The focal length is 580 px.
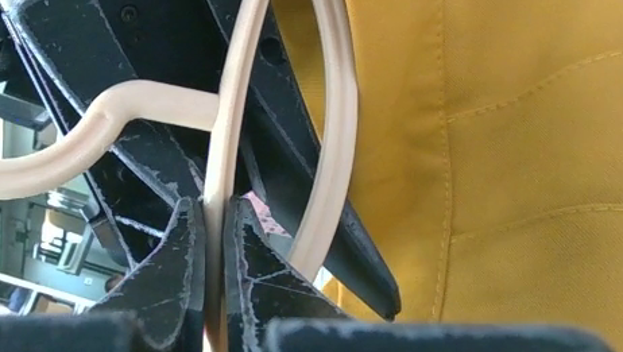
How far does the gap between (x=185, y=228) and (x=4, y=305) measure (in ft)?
13.522

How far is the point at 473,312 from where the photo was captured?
180mm

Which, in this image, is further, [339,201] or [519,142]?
[519,142]

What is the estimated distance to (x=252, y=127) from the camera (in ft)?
0.579

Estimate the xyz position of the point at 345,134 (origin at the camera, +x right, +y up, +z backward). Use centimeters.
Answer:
(0.8, 1.1, -15.4)

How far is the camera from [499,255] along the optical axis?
18.0 cm

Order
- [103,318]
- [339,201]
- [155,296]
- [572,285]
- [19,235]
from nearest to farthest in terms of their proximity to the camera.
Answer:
[103,318], [155,296], [339,201], [572,285], [19,235]

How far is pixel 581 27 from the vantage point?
0.176 meters

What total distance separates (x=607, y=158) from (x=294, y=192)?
8.5 centimetres

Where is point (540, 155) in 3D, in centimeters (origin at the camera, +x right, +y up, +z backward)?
(6.4, 0.6, -17.8)

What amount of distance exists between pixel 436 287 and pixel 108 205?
0.346 ft

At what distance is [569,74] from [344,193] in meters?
0.078

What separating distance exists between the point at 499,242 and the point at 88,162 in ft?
0.392

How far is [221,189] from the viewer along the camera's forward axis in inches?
5.34

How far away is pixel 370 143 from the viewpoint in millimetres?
172

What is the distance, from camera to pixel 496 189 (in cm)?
18.3

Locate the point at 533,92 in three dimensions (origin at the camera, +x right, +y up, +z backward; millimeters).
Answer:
(64, 25, -180)

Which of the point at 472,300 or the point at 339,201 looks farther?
the point at 472,300

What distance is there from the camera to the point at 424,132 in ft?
0.598

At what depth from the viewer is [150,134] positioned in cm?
15.6

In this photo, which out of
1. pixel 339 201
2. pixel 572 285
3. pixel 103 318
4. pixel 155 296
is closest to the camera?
pixel 103 318

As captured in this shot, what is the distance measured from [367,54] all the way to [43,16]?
0.087 meters

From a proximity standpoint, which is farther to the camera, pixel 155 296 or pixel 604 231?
pixel 604 231
